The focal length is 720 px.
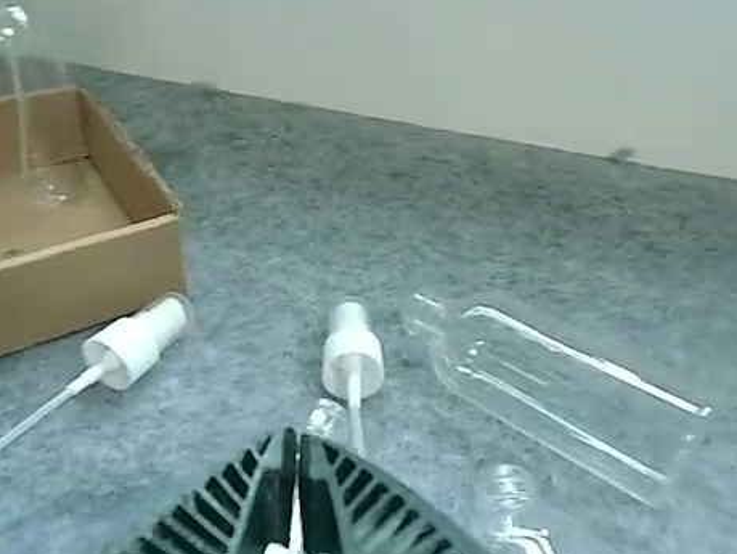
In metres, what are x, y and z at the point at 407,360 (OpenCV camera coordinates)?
(0.015, 0.034, 0.290)

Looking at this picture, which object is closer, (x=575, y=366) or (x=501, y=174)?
(x=575, y=366)

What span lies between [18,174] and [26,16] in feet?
0.251

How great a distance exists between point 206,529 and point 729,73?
0.391m

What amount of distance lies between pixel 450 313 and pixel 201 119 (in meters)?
0.252

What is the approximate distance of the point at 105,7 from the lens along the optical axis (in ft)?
1.578

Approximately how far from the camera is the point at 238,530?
3.80 inches

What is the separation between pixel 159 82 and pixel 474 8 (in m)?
0.217

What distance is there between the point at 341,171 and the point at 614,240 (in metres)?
0.150

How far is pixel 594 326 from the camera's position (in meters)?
0.313

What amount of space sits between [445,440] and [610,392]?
0.235 feet

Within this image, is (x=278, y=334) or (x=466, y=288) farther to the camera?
(x=466, y=288)

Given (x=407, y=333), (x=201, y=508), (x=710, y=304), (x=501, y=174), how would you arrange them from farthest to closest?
1. (x=501, y=174)
2. (x=710, y=304)
3. (x=407, y=333)
4. (x=201, y=508)

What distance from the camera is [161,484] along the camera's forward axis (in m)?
0.237

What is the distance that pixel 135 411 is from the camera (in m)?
0.261

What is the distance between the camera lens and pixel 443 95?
1.462 ft

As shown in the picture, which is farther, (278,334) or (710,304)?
(710,304)

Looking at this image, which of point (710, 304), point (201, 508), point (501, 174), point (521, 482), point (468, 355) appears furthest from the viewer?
point (501, 174)

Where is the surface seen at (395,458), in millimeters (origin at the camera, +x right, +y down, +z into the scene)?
(10, 63, 250)

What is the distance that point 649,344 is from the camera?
12.01 inches

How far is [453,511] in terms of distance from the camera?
0.235 metres

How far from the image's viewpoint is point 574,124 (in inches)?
17.07

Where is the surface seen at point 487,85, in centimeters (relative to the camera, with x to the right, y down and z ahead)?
(7.0, -11.2, 43.4)
